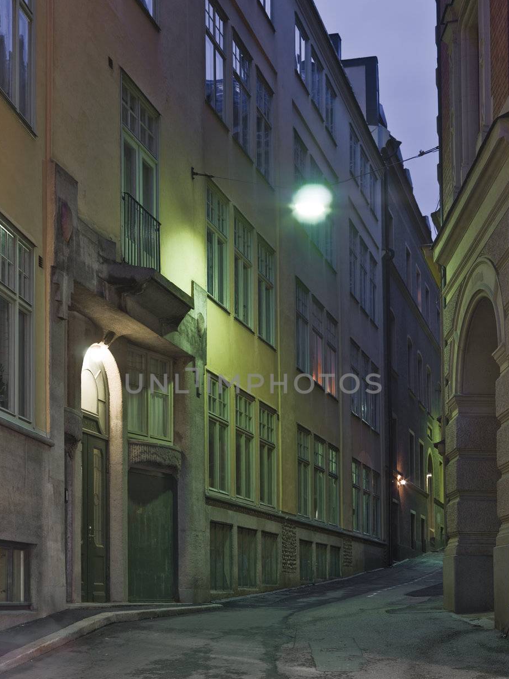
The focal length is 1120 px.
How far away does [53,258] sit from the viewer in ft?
47.4

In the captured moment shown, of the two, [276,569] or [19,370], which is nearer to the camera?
[19,370]

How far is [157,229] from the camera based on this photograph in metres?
19.2

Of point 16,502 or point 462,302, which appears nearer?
point 16,502

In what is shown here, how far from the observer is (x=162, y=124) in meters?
20.0

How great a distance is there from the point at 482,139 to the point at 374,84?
109 ft

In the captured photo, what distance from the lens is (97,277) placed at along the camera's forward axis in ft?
52.9

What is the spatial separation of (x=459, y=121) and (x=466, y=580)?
767 centimetres

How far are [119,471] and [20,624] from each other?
18.7ft

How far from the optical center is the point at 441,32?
2082cm

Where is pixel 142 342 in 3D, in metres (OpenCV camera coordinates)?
(-1.88, 0.05, 18.90)

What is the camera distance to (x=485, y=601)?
17388 millimetres

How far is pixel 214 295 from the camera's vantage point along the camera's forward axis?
2259 cm

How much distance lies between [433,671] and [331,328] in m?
24.4

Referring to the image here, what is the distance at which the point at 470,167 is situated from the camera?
1634 centimetres

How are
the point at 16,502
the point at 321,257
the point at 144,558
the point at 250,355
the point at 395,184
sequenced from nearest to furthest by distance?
the point at 16,502 < the point at 144,558 < the point at 250,355 < the point at 321,257 < the point at 395,184

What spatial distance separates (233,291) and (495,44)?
956 cm

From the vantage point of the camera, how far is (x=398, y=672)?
31.4 ft

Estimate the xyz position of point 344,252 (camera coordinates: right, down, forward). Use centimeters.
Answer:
(286, -276, 3607)

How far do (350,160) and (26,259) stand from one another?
25.9 m

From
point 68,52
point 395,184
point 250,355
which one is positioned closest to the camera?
point 68,52

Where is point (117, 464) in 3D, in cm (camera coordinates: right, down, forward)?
(-220, 200, 1795)

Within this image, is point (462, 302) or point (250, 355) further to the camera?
point (250, 355)
